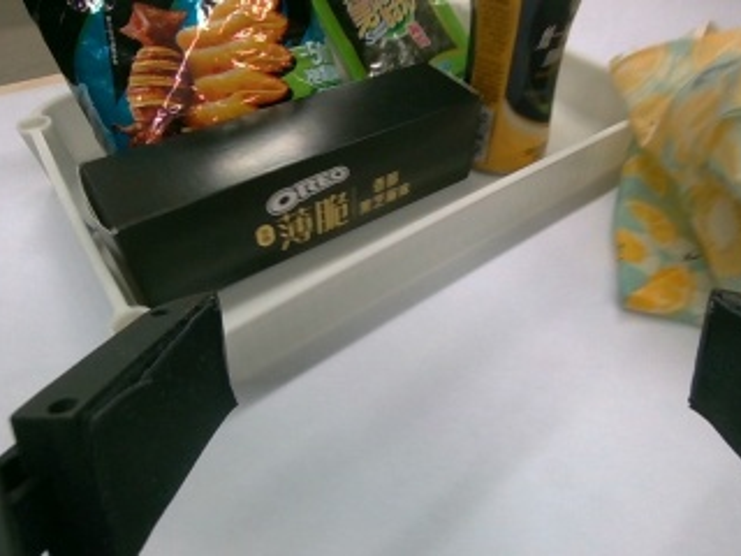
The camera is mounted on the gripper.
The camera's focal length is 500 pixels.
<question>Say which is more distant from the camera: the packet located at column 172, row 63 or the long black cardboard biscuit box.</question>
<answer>The packet is further.</answer>
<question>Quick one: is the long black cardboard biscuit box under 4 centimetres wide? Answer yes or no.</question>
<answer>No.</answer>
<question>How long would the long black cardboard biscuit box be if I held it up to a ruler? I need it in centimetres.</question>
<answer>Roughly 18.8 centimetres.</answer>
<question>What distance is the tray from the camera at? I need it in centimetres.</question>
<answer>It's roughly 19.9 centimetres from the lens.</answer>
